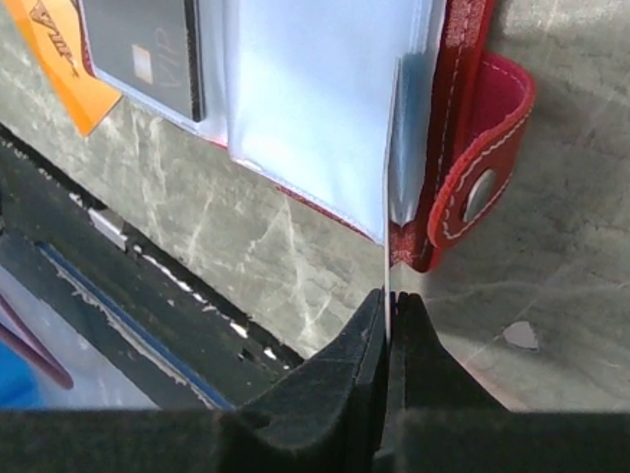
Tell me how far into the scene the spot at pixel 590,130 sits, measured from the camera. No need to be exact. Say it as you would aloud. twelve centimetres
Depth to the spot at pixel 485,255, please. No need to be exact. Say it as you would aloud. fifteen centimetres
Out of the spot at pixel 472,343 and the spot at pixel 133,266, which one is the farther away? the spot at pixel 133,266
